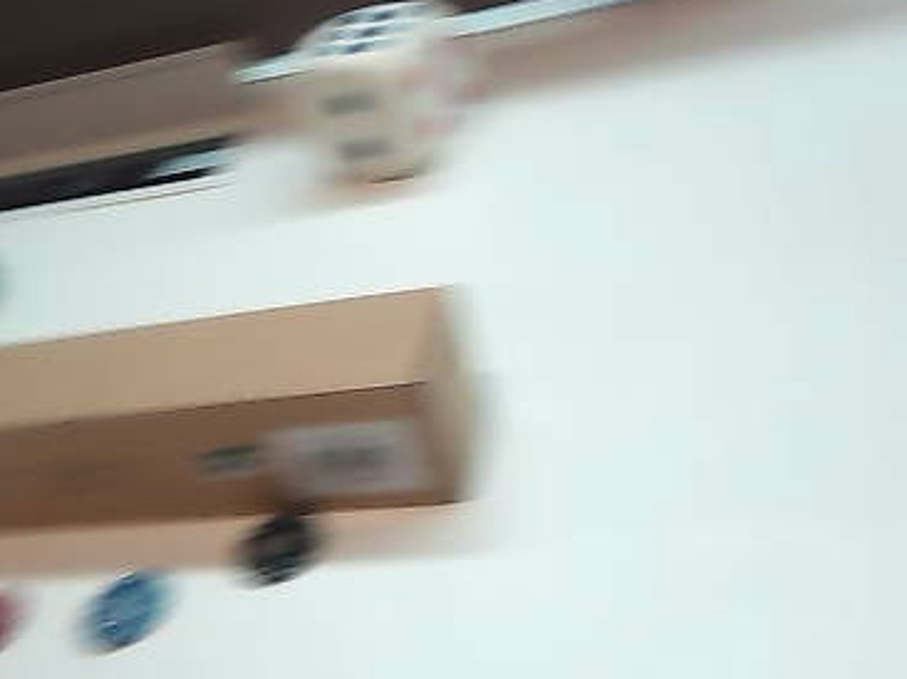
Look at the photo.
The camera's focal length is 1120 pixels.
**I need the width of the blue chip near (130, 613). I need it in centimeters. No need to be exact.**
About 4 centimeters across.

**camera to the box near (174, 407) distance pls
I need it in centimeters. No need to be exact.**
The box near (174, 407) sits about 47 centimeters away.

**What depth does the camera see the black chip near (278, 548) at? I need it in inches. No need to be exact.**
Close to 19 inches.

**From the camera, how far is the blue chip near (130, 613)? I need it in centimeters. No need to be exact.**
The depth is 48 centimeters.

